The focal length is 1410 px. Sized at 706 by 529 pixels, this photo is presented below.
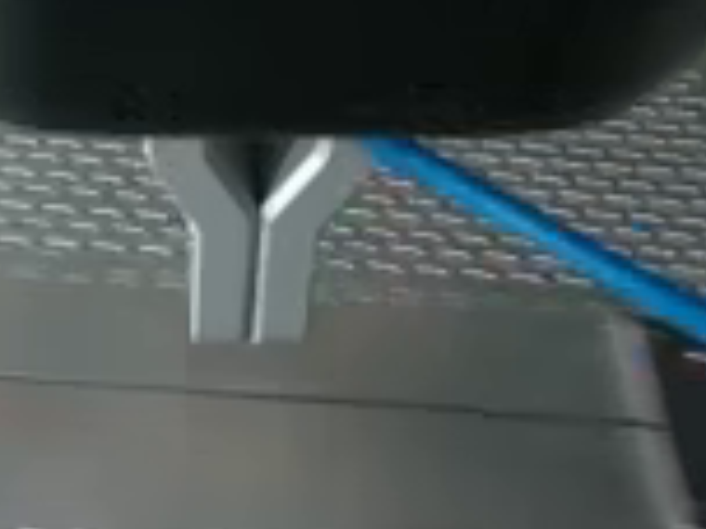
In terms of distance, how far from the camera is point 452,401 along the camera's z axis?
0.566 meters

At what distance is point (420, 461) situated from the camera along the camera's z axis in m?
0.544

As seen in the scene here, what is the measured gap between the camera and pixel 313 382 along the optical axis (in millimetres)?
560

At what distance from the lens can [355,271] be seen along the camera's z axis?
1.975 ft

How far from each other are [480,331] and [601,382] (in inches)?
1.99

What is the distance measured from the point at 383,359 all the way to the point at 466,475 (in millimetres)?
60

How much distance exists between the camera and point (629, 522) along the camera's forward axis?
0.542 metres

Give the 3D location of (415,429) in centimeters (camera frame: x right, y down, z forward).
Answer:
(2.4, 6.3, 55.3)

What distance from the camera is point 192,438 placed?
1.745 ft

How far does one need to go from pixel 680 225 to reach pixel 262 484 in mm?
239

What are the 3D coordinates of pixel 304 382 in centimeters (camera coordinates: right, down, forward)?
(-1.9, 4.7, 55.9)

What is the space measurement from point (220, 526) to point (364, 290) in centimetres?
13.2

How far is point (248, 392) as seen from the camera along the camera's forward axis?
551 millimetres

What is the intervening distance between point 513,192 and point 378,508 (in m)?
0.183

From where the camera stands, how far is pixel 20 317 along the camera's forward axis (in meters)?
0.555

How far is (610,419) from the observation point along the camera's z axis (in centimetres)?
57.4

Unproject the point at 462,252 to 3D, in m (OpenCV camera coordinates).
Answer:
(0.046, -0.005, 0.620)
